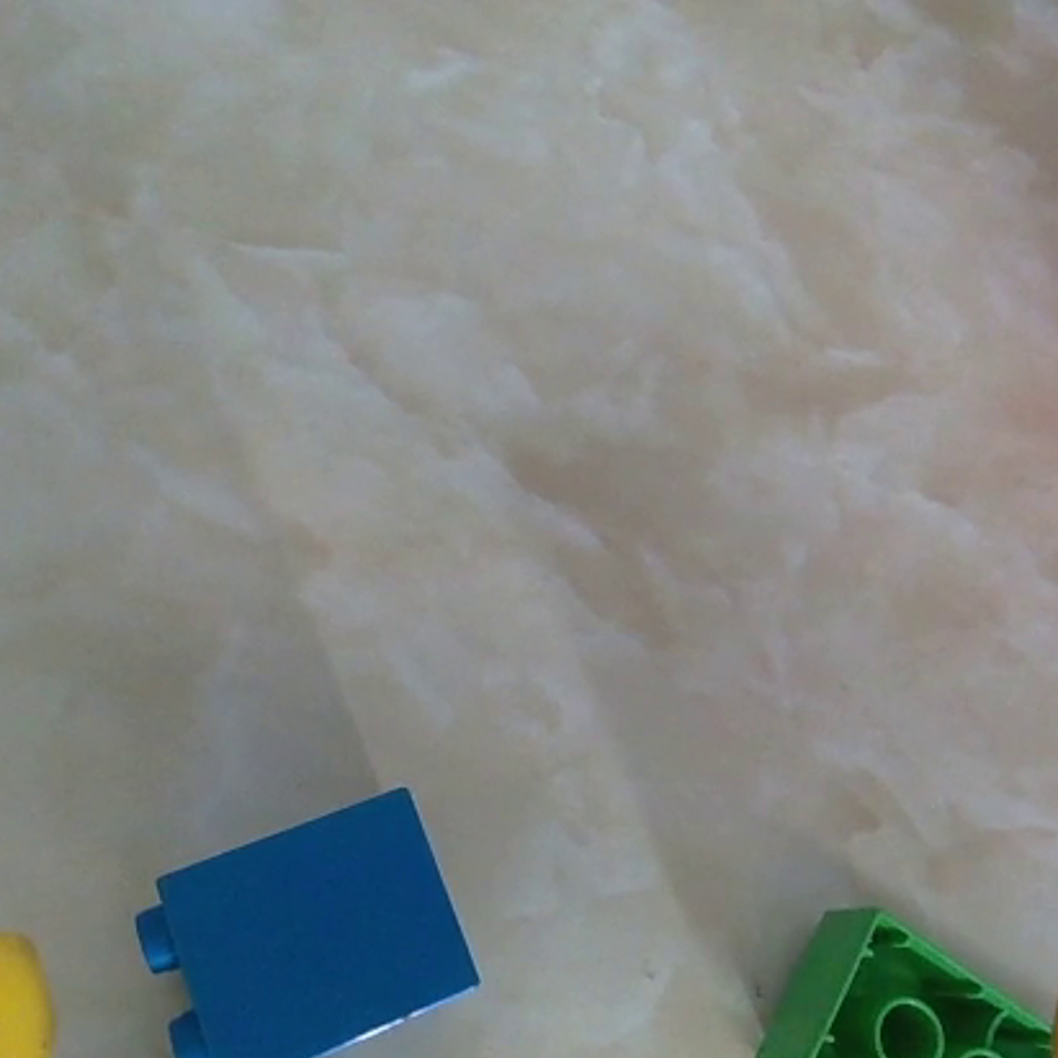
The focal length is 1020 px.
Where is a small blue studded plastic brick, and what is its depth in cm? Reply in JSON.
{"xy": [312, 935], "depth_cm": 14.5}
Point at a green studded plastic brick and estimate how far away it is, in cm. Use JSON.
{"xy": [884, 1030], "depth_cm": 17.9}
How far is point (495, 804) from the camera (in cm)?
18.9
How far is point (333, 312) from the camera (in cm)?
21.2
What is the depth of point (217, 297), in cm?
20.7
